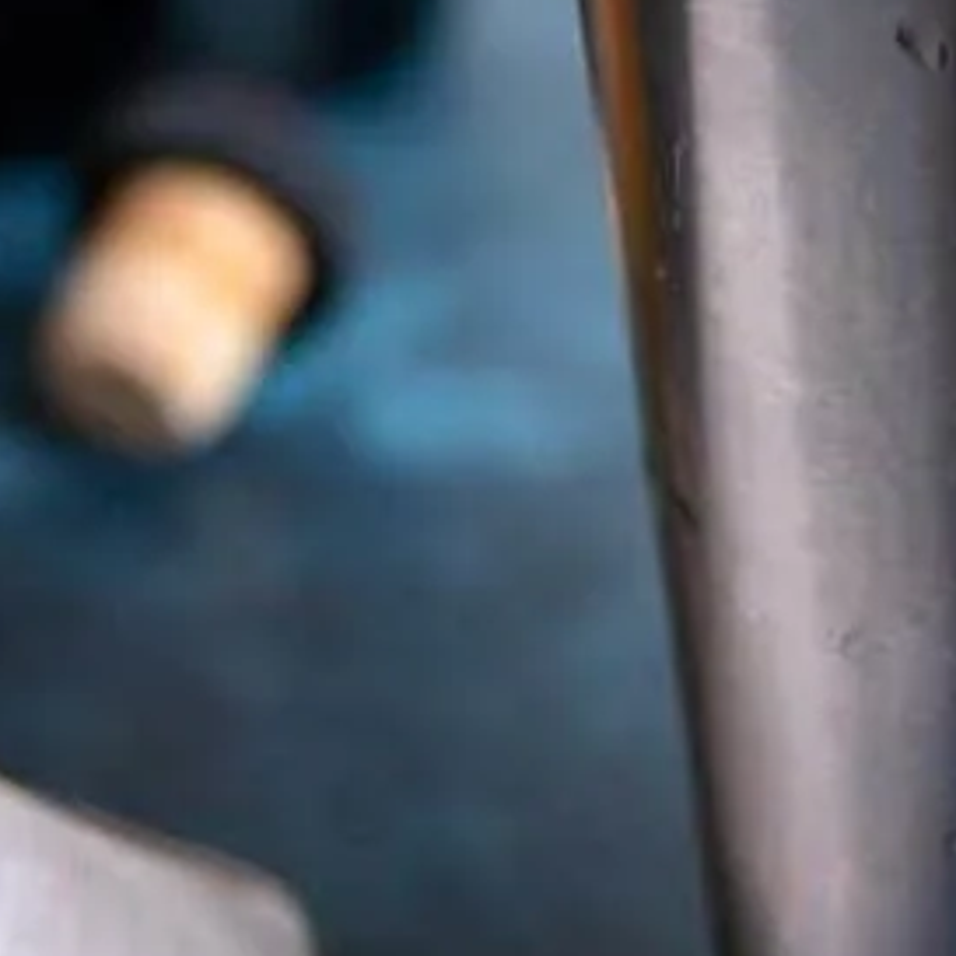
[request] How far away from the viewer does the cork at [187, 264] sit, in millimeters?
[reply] 659mm
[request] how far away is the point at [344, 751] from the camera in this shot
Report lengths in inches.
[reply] 24.0in
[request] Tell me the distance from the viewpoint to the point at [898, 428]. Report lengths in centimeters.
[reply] 49.9cm
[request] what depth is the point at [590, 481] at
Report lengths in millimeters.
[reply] 651mm
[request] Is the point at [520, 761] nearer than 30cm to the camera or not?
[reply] No
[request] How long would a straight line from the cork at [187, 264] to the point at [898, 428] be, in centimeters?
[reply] 17.6cm
